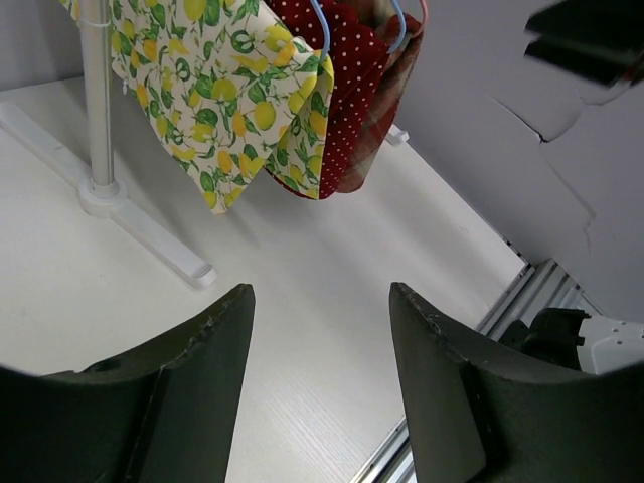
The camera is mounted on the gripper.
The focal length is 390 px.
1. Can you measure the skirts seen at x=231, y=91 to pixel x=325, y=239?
32.1 centimeters
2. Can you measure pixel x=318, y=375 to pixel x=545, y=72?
62.7 centimeters
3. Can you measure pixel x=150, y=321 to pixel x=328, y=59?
35.4 centimeters
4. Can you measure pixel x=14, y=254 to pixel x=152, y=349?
47.8 centimeters
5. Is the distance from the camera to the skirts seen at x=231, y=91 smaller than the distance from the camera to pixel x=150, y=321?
Yes
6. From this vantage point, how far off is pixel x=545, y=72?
66.6 centimeters
